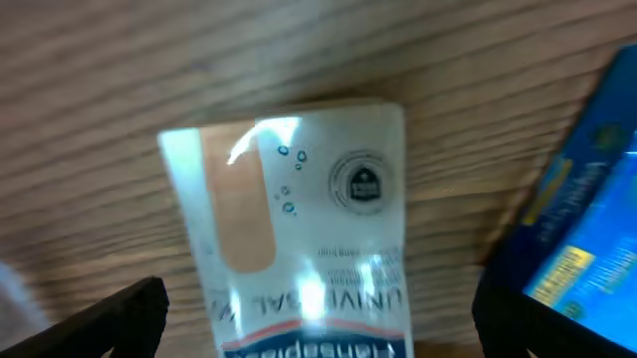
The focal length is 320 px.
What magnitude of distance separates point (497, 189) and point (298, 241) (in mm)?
96

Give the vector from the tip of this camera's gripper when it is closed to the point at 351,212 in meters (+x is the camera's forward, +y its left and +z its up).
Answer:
(0.012, -0.012, 0.023)

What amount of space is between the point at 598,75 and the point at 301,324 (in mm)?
157

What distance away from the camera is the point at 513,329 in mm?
76

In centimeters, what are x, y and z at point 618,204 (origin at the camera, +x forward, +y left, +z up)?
(11.5, -10.9, -1.0)

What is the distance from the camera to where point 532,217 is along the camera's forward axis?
0.139 m

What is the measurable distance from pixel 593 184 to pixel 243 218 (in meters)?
0.128

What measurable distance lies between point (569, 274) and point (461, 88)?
8.4cm

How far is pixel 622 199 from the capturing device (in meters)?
0.115

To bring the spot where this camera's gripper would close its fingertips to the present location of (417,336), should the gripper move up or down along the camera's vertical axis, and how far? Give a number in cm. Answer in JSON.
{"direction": "down", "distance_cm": 4.9}

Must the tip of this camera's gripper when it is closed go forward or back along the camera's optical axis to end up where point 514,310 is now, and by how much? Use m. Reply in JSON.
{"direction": "back", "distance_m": 0.020}

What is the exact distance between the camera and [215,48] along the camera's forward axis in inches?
5.07

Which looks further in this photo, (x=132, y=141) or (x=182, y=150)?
(x=132, y=141)

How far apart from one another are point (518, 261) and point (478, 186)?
3.5 cm

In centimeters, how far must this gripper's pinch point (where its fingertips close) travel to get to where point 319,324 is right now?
3.5

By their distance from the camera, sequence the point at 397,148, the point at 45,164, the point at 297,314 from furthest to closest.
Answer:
the point at 45,164, the point at 297,314, the point at 397,148

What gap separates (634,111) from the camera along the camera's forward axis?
11.3cm

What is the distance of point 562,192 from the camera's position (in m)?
0.129

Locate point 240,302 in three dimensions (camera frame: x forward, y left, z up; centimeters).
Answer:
(12.0, 2.8, -4.7)

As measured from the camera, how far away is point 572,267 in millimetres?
122

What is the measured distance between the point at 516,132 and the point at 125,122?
16.8cm

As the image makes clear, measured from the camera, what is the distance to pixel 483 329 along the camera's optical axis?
8.9 centimetres

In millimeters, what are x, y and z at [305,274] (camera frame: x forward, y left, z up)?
(116, 4, -35)

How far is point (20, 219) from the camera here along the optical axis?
151 millimetres

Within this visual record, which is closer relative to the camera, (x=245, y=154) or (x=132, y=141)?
(x=245, y=154)

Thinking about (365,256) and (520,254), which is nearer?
(365,256)

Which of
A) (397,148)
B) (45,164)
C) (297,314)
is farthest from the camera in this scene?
(45,164)
